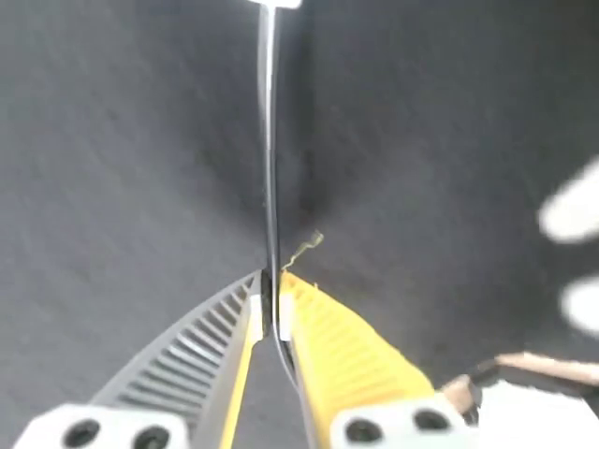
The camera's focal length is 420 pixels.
How far is point <86, 181> from point <456, 98>? (in cm)
10.2 centimetres
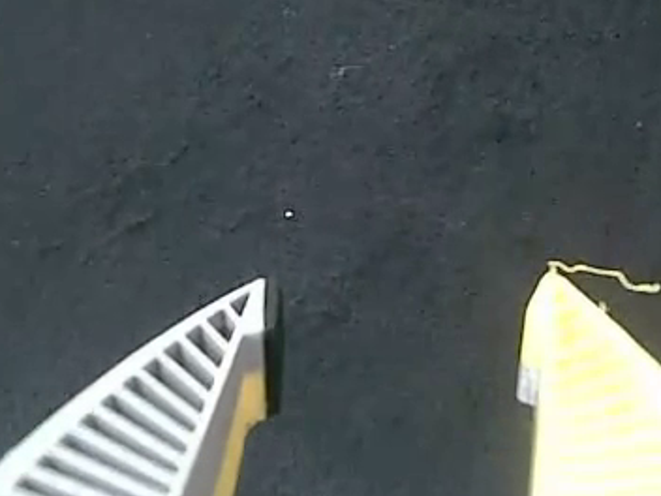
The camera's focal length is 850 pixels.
How far is point <267, 312> from point <397, 134>? (in cm)
14.2 centimetres
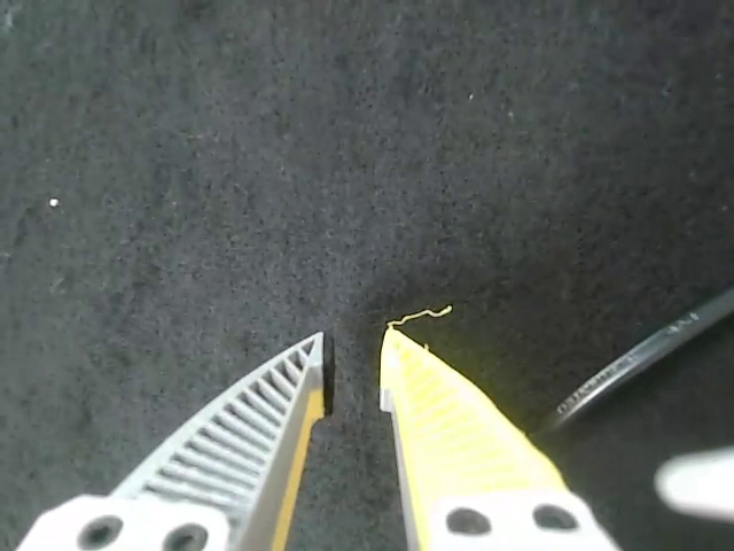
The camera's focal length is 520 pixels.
How far is point <604, 264> from point <544, 45>? (in cm)
5.1 centimetres
